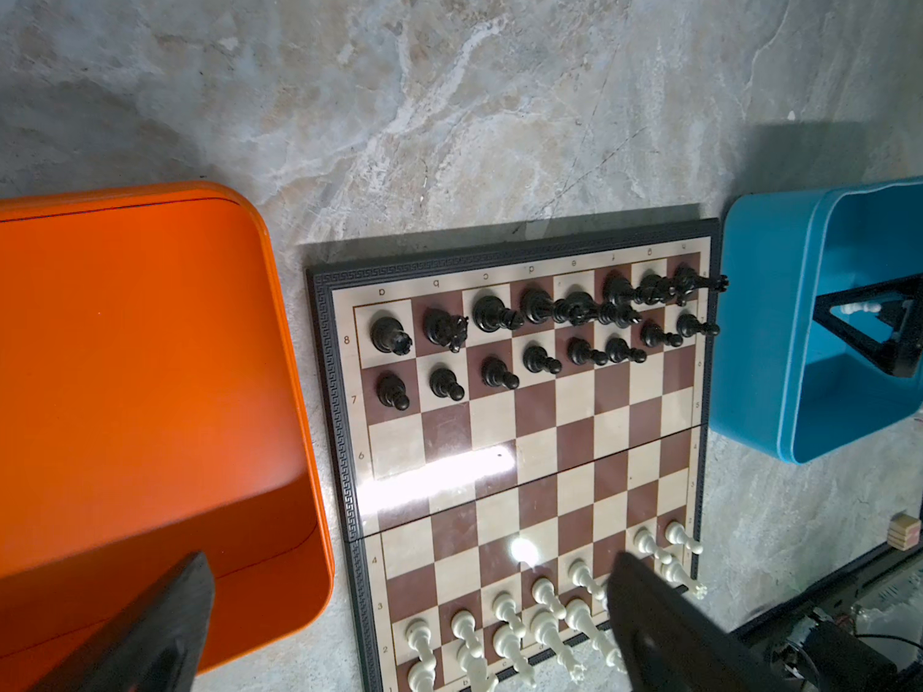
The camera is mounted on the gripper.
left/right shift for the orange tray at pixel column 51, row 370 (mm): left: 158
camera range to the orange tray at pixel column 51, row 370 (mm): 185
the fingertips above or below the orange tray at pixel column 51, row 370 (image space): below
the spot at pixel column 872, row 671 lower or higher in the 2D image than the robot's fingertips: lower
